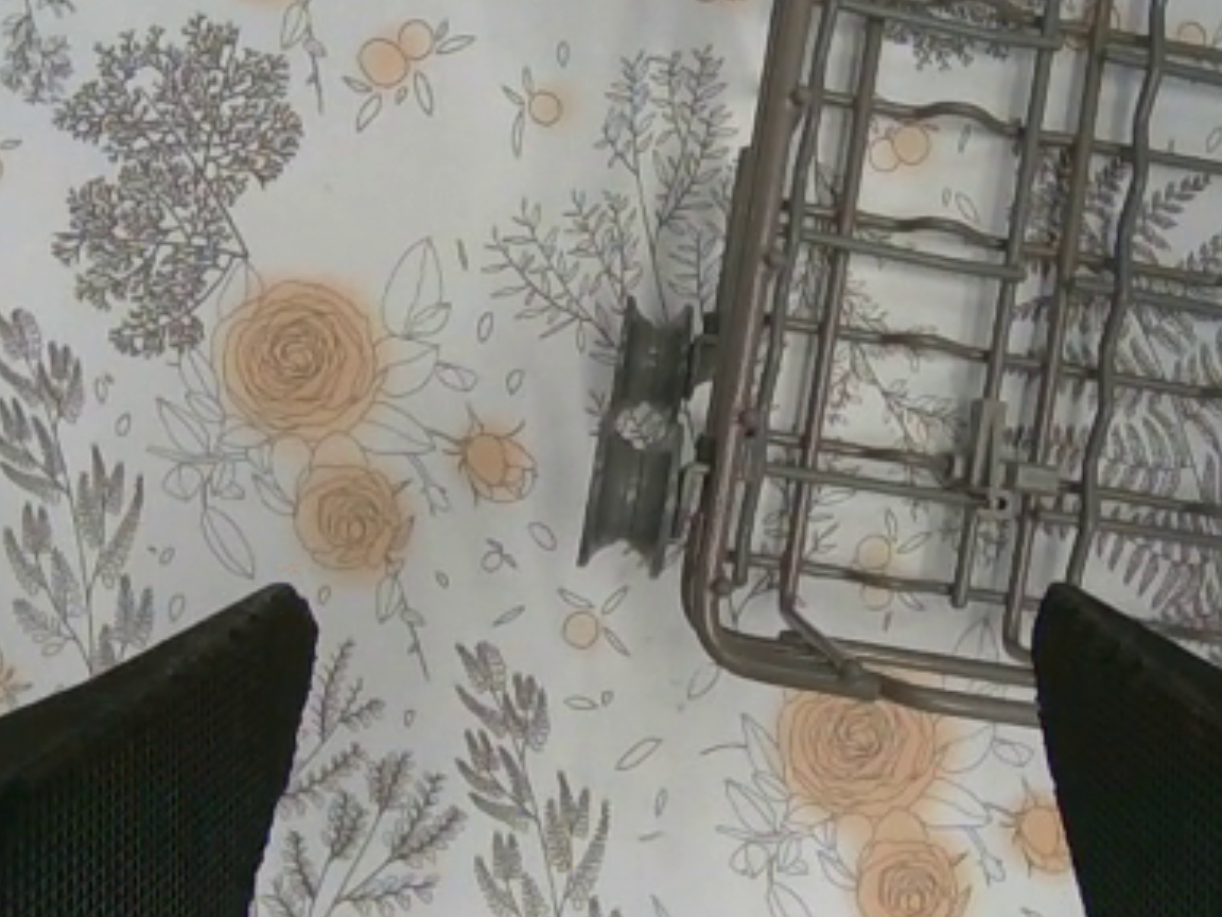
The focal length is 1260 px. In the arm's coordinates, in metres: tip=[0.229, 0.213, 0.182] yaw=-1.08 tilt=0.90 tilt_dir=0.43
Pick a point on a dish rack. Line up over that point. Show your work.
Dish rack: pixel (978, 390)
Spot straight below the gripper: (645, 567)
Gap right in the image ≈ 0.089 m
Gap up in the image ≈ 0.039 m
Image right, in the arm's axes = (cos(yaw), sin(yaw)) = (cos(-1.08), sin(-1.08)) = (0.471, -0.882)
Image up, in the arm's axes = (-sin(yaw), cos(yaw)) = (0.882, 0.471)
Move = gap right · image right + gap up · image up = 0.089 · (0.471, -0.882) + 0.039 · (0.882, 0.471) = (0.076, -0.060) m
New position = tip + move = (0.229, 0.213) + (0.076, -0.060) = (0.305, 0.153) m
Distance to move = √(0.076² + (-0.060)²) = 0.097 m
Already lined up (within 0.02 m)? 0.097 ≥ 0.02, so no
